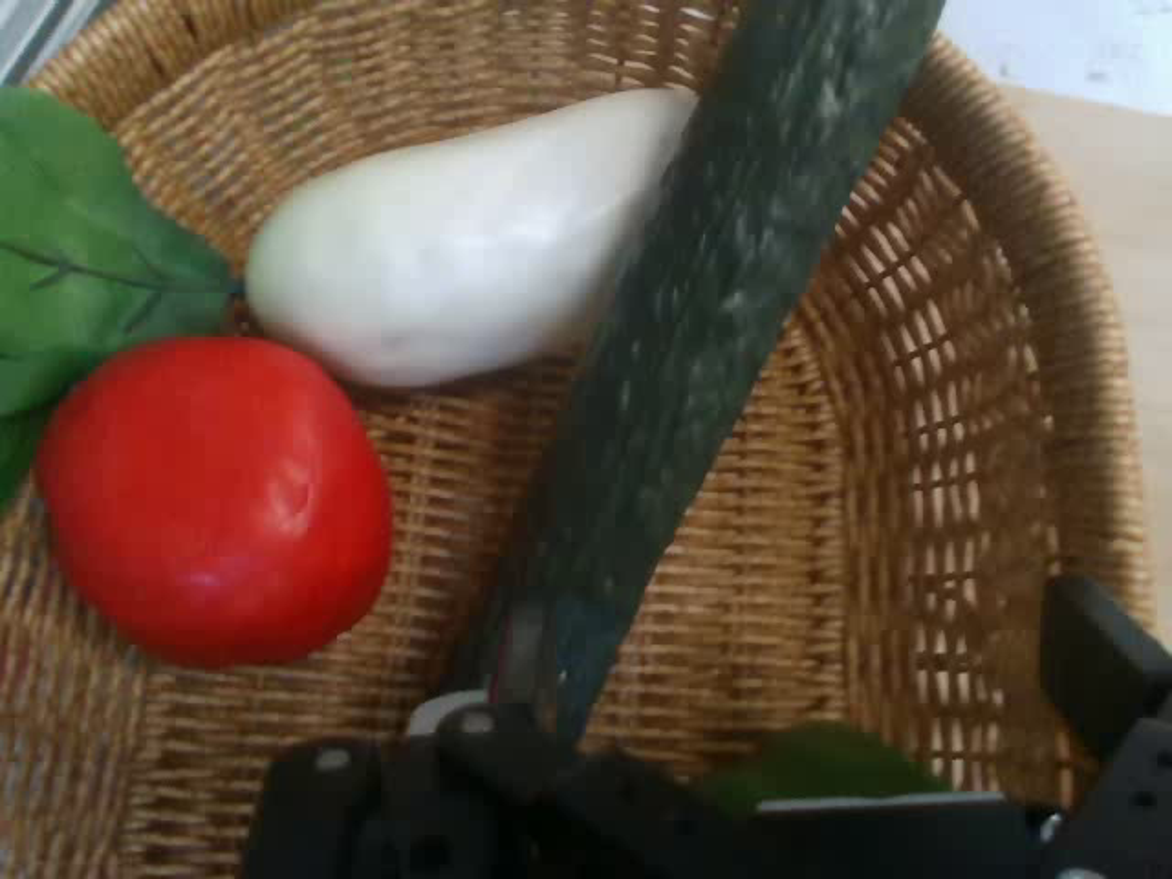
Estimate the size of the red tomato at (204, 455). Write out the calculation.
Physical size ≈ 7.1 cm
Endpoints: (176, 341), (256, 661)
Apparent size = √((256 − 176)² + (661 − 341)²) = 330 px
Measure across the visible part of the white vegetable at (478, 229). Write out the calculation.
Physical size ≈ 5.4 cm
Endpoints: (456, 140), (513, 363)
Apparent size = √((513 − 456)² + (363 − 140)²) = 230 px
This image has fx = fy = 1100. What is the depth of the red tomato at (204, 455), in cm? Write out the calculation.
Depth = focal length × physical size ÷ apparent size = 1100 × 7.1 ÷ 330 = 23.7 cm
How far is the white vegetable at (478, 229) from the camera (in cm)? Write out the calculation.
Depth = focal length × physical size ÷ apparent size = 1100 × 5.4 ÷ 230 = 25.8 cm
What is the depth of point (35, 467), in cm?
24.0
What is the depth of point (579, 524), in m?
0.223
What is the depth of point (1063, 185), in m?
0.243
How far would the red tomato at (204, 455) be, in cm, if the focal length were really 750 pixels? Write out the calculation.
Depth = focal length × physical size ÷ apparent size = 750 × 7.1 ÷ 330 = 16.1 cm
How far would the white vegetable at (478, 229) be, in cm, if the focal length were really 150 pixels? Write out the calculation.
Depth = focal length × physical size ÷ apparent size = 150 × 5.4 ÷ 230 = 3.5 cm
